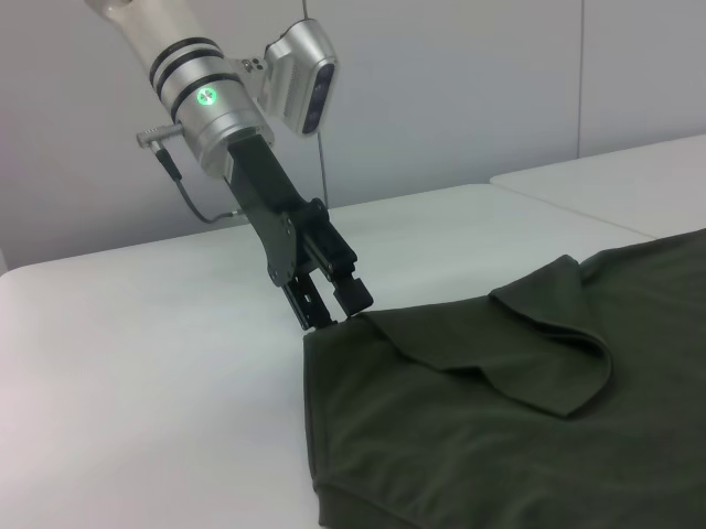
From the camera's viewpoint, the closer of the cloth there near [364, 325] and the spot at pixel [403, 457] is the spot at pixel [403, 457].
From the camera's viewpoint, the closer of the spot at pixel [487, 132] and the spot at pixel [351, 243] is the spot at pixel [351, 243].
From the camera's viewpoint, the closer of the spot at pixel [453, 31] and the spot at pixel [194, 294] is the spot at pixel [194, 294].
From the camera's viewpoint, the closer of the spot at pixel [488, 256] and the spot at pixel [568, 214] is the spot at pixel [488, 256].
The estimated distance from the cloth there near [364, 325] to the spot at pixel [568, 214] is 35.3 centimeters.
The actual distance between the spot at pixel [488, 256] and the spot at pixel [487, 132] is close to 36.8 centimeters.
